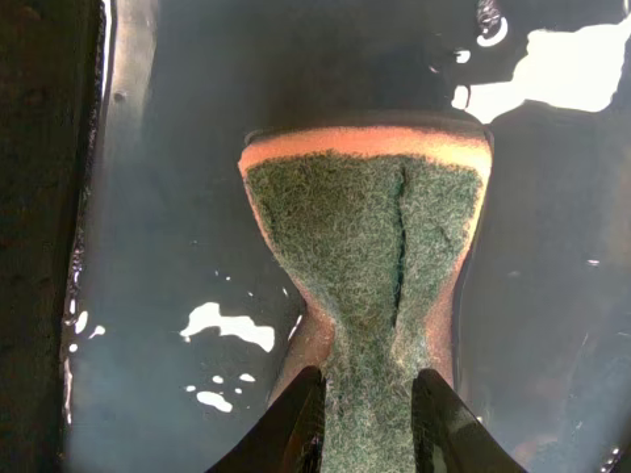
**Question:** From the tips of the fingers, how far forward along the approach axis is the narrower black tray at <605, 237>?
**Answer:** Around 2.9 centimeters

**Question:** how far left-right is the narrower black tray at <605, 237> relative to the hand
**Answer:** Right by 6.2 centimeters

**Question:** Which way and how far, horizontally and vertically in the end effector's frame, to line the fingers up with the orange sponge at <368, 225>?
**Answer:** Right by 0.1 centimeters and up by 3.7 centimeters

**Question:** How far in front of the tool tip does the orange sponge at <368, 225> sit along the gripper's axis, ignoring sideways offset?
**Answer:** Around 0.7 centimeters

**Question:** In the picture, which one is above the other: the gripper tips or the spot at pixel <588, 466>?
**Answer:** The gripper tips

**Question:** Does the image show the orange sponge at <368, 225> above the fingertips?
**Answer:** Yes

